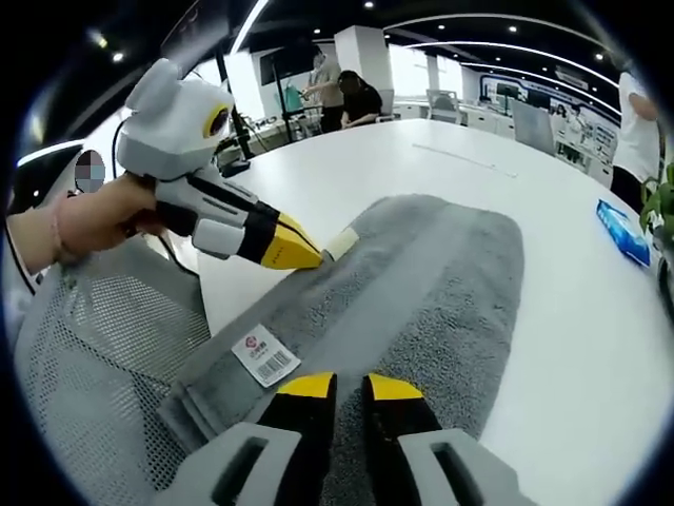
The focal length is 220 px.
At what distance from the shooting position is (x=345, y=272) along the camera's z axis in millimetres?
186

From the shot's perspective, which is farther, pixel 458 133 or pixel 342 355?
pixel 458 133

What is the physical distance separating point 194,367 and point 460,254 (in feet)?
0.786

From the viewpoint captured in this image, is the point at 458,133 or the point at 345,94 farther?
the point at 345,94

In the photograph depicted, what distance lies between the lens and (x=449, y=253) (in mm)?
185

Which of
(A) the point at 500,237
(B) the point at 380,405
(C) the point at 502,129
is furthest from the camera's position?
(C) the point at 502,129

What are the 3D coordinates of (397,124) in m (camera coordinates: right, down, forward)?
(0.240, -0.666, 0.848)

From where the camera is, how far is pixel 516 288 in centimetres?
14.6

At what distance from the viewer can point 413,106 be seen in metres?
2.250

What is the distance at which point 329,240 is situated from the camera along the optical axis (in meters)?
0.241

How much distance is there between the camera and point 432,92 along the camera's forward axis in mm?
1904

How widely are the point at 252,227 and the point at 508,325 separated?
189 mm

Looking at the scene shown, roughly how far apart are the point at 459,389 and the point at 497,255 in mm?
133

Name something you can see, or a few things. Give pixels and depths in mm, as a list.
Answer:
- white barcode tag (265, 355): 136 mm

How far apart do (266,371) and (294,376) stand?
0.064ft

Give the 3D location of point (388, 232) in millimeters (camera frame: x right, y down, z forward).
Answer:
(43, -37, 218)

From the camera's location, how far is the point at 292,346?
141 millimetres

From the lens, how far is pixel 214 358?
0.440 feet
